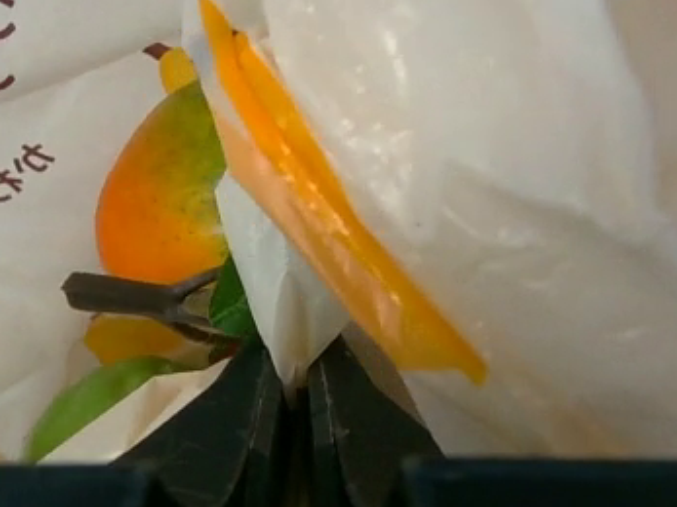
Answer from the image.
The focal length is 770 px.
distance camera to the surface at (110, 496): 4cm
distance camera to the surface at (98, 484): 4cm
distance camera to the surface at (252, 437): 9cm
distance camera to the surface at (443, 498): 4cm
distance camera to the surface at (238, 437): 9cm
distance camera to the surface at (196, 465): 8cm
